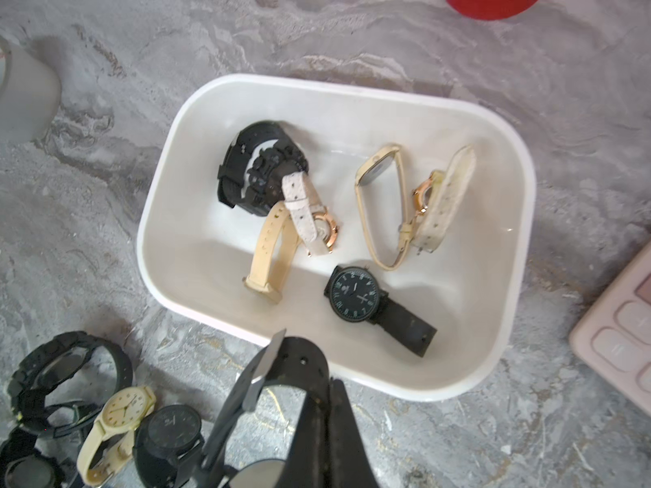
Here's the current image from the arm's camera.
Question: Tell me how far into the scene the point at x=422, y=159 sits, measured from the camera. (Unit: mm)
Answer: 214

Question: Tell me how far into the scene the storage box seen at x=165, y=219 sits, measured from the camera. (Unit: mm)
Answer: 212

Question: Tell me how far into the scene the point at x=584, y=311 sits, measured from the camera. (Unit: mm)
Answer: 192

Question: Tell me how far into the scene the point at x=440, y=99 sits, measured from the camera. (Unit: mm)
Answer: 168

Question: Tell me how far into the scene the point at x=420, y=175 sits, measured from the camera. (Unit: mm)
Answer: 223

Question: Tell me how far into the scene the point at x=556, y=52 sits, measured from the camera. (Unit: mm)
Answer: 218

